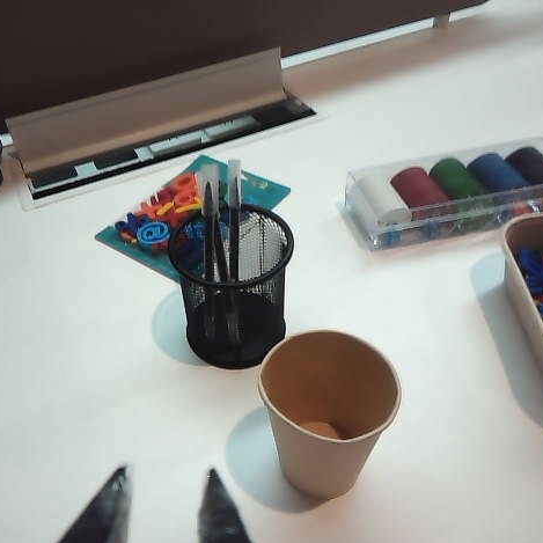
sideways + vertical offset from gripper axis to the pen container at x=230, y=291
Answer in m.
right: 0.016, down: 0.097
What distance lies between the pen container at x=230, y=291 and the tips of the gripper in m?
0.257
